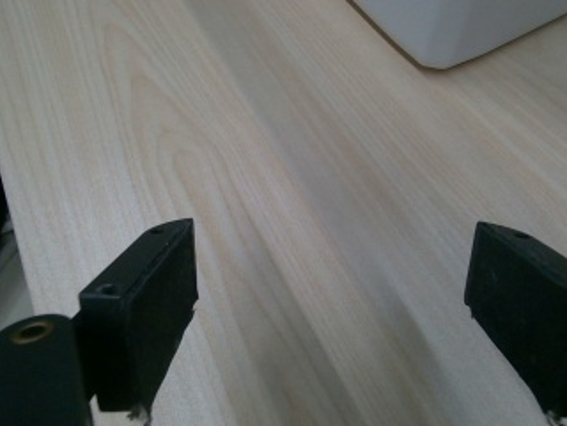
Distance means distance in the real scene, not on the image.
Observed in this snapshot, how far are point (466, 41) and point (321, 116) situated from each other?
6.5 centimetres

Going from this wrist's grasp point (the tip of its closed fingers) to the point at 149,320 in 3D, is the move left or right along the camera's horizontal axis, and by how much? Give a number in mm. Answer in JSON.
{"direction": "left", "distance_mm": 36}

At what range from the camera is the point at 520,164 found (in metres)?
0.147

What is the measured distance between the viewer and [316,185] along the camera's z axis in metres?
0.151

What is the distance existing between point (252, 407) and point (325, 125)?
0.360ft

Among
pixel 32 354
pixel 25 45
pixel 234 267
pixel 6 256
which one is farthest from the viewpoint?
pixel 6 256

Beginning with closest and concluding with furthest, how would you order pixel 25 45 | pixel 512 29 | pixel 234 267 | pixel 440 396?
pixel 440 396
pixel 234 267
pixel 512 29
pixel 25 45

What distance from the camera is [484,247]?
0.086m

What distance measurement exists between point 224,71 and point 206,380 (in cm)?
13.2

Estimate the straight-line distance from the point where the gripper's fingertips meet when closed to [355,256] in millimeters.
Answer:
30

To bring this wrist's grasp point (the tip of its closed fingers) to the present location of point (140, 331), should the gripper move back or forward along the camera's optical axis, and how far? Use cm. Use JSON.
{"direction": "back", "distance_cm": 4.6}

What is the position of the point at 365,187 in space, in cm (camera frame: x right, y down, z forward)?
(3.2, -1.0, 14.9)

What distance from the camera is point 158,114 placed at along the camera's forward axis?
17.2cm

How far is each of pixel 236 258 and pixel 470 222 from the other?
0.283ft

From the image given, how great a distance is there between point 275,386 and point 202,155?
0.306 ft

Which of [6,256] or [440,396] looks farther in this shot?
[6,256]

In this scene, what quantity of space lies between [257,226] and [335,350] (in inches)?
2.05

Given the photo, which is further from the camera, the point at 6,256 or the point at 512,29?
the point at 6,256

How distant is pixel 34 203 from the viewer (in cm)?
15.8

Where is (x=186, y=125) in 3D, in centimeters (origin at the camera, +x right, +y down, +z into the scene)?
(-4.2, -3.8, 16.8)

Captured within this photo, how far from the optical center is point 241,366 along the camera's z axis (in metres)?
0.124

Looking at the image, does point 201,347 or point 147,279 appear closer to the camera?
point 147,279

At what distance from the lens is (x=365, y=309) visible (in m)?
0.129

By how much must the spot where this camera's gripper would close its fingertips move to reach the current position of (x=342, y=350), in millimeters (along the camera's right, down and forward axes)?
(7, 38, 12)

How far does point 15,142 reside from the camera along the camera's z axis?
17.2cm

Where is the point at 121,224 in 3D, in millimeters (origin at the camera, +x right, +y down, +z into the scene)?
(-63, 4, 150)

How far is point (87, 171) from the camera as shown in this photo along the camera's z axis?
0.533 ft
